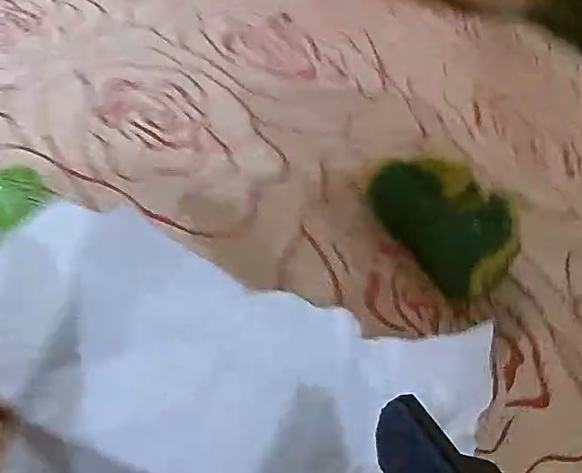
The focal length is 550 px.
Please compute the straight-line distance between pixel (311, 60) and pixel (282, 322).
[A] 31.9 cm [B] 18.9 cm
[B]
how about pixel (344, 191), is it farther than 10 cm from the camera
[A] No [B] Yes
[B]
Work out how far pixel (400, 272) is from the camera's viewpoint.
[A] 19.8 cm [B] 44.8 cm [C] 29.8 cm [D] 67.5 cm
[A]
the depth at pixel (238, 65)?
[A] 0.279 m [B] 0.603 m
[A]
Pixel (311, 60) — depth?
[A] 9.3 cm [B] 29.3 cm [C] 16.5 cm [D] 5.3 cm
[B]
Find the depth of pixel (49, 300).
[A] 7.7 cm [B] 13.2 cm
[B]
